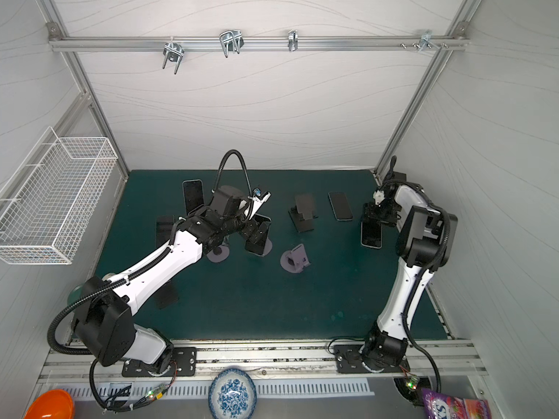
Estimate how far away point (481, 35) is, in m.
0.752
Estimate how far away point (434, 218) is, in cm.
63.1
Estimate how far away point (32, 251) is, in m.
0.562
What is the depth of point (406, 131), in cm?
108.1
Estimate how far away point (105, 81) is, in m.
0.936
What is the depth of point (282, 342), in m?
0.798
